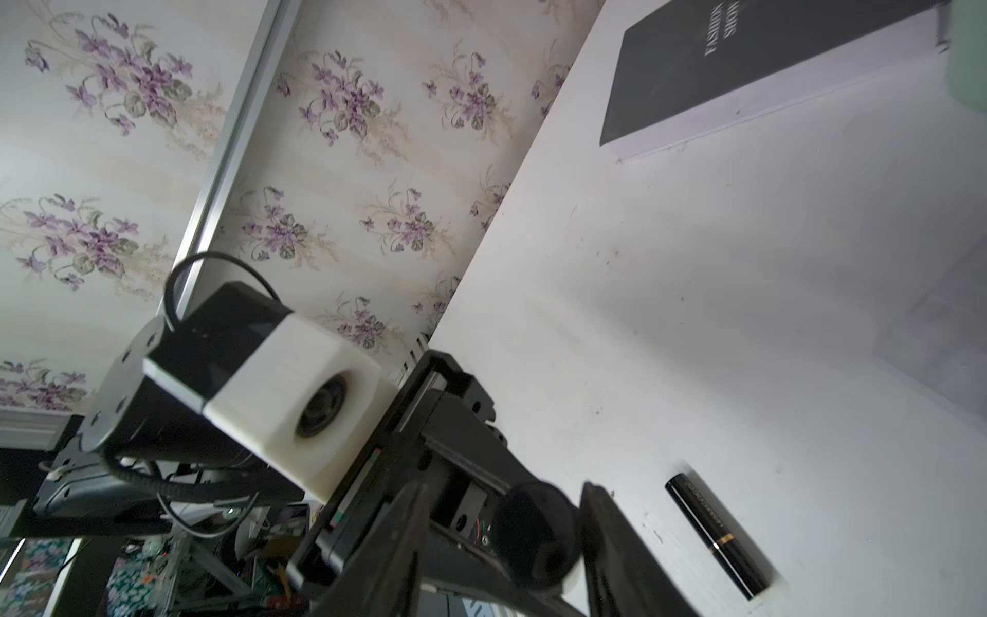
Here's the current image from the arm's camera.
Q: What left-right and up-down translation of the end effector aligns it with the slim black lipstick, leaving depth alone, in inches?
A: 6.3 inches right / 6.5 inches down.
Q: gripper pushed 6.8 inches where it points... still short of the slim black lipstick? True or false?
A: False.
